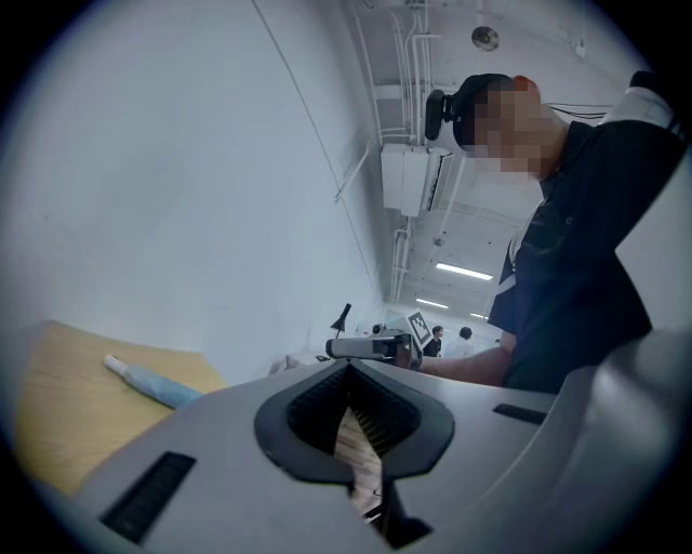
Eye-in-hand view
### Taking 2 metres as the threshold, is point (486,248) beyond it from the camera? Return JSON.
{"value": true}

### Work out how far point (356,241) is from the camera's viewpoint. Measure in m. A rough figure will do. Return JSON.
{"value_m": 2.1}

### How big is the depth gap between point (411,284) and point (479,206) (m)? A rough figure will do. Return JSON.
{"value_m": 4.6}

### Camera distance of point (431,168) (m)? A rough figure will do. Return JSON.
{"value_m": 1.5}

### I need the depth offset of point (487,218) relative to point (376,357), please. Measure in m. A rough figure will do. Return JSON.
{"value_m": 1.9}

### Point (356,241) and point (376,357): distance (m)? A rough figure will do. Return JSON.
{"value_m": 1.9}

